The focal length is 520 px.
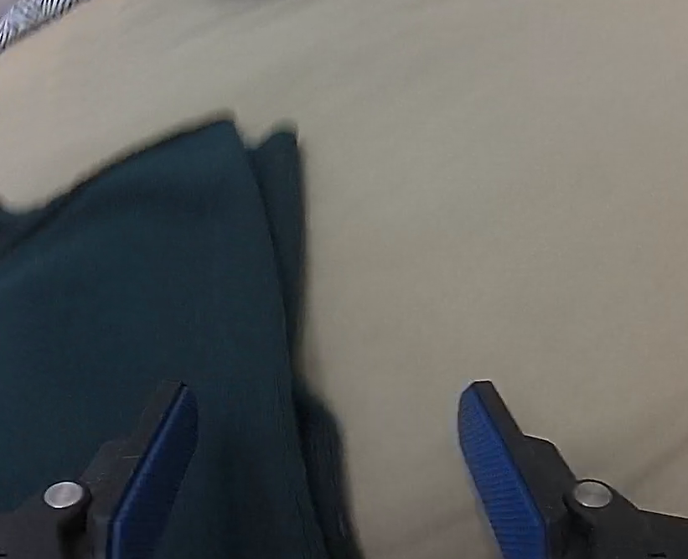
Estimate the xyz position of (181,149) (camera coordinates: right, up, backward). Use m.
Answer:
(-0.074, 0.059, -0.224)

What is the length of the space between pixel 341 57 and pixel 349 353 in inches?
6.82

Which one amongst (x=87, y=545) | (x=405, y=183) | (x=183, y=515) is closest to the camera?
(x=87, y=545)

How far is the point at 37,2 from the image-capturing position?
1.000 m

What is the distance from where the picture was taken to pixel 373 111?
21.5 cm

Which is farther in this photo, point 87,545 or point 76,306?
point 76,306

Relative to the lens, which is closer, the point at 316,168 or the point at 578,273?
the point at 578,273

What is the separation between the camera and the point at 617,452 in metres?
0.104

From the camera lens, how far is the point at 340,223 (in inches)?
7.10

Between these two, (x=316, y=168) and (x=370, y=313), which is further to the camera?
(x=316, y=168)

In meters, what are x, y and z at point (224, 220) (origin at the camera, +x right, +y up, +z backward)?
(-0.045, 0.022, -0.189)

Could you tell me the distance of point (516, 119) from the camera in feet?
0.594

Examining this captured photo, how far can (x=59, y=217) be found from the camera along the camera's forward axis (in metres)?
0.229

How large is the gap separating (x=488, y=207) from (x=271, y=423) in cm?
9.3

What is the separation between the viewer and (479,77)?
205mm

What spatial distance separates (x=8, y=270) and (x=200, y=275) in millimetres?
126

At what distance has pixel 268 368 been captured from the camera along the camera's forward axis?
146 mm

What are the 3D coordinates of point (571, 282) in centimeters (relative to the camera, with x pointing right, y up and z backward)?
(6.3, -0.1, -13.5)

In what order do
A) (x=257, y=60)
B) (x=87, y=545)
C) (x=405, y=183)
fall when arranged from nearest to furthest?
(x=87, y=545) < (x=405, y=183) < (x=257, y=60)

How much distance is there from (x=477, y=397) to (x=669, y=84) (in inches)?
6.02

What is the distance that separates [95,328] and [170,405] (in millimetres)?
94

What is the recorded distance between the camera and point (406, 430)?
0.127 metres

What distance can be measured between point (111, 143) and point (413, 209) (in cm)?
20.7
